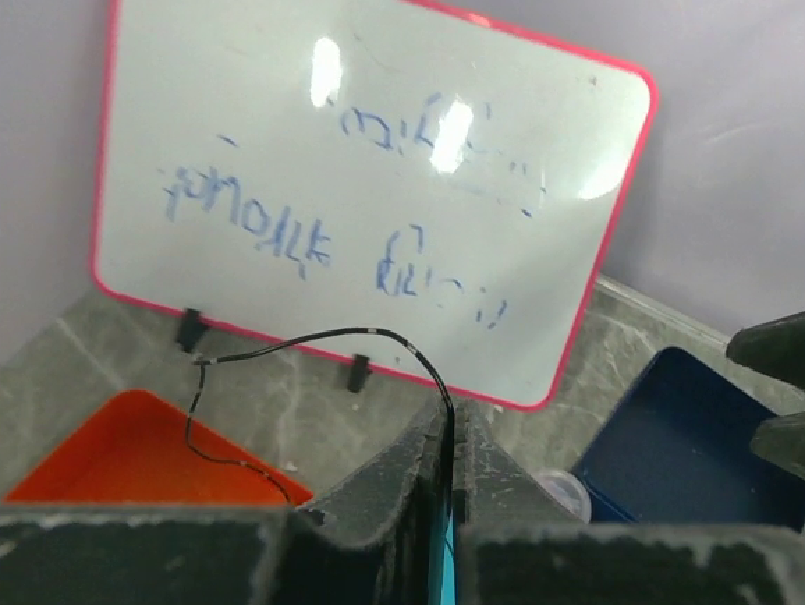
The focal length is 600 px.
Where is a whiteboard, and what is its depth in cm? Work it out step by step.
Location: (368, 152)
Edges: (105, 102), (605, 242)
Size in pixels = sqrt((605 - 105)^2 + (242 - 102)^2) = 519 px
Physical size: about 41.5 cm
Distance = focal length * physical size / size in pixels = 600 * 41.5 / 519 = 48.0 cm
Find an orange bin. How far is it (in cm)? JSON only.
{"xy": [126, 460], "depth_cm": 47.6}
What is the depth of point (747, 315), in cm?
70.1
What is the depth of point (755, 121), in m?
0.54
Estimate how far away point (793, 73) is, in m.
0.50
